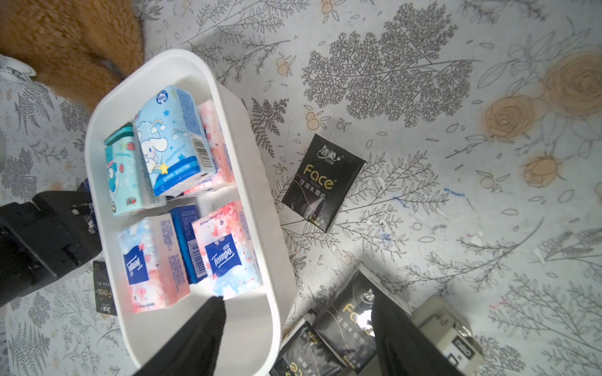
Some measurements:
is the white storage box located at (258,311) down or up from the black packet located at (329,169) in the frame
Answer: down
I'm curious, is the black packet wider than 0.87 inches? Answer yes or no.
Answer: Yes
